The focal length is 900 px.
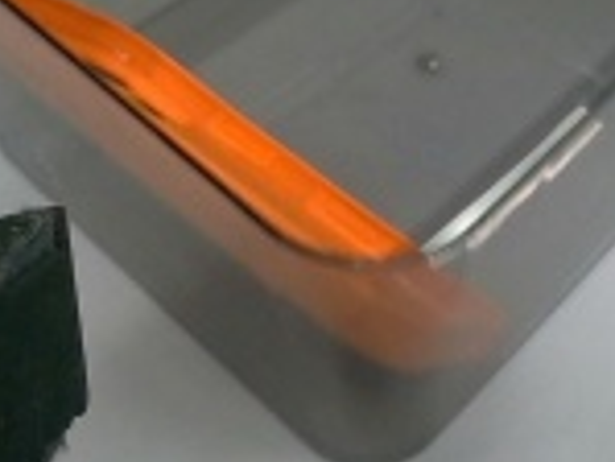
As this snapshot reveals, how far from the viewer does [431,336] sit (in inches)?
6.34

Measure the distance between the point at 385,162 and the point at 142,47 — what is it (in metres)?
0.08

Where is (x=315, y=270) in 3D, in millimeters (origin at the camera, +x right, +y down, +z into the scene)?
(2, 6, 139)

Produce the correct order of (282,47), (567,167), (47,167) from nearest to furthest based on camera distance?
1. (567,167)
2. (47,167)
3. (282,47)

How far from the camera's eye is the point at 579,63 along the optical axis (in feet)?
0.93

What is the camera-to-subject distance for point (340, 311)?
0.15 metres

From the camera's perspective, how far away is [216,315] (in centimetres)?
20.3

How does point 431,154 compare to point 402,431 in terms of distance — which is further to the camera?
point 431,154

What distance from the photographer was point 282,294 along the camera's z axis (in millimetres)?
158

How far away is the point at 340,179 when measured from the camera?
0.26 meters

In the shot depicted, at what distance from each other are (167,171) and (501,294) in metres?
0.07

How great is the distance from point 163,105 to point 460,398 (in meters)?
0.13

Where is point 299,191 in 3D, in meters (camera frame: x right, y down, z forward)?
(-0.001, -0.011, 0.253)

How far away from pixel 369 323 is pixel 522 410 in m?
0.09

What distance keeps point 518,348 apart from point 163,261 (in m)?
0.09

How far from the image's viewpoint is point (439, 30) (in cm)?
29.6

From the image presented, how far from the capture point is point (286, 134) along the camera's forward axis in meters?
0.28

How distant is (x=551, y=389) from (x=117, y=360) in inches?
4.35

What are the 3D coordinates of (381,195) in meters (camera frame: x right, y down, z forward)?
(0.022, -0.010, 0.260)

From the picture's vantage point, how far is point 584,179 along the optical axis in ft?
0.54

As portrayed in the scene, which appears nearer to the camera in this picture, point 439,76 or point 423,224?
point 423,224

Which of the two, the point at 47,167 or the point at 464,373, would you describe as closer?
the point at 464,373

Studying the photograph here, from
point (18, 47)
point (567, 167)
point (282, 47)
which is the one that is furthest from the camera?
point (282, 47)
